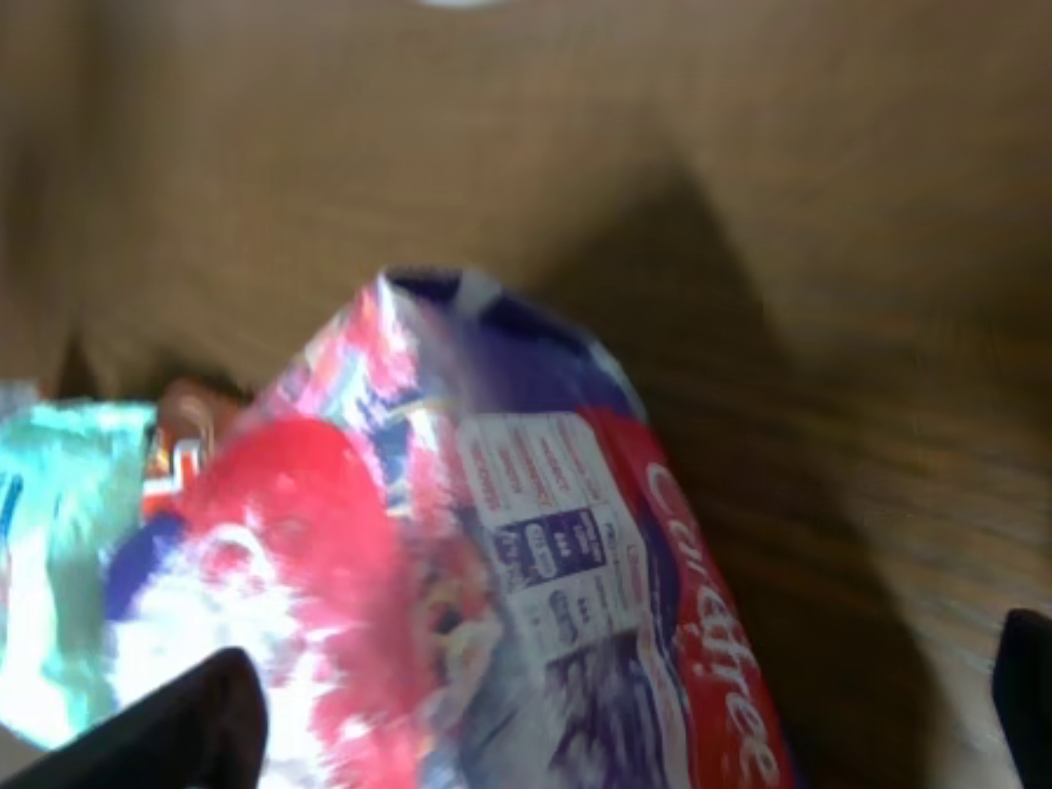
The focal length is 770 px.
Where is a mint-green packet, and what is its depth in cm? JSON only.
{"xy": [62, 456], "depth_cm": 22.3}
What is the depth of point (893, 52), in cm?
12.6
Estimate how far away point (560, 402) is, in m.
0.13
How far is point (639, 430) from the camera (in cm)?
13.8
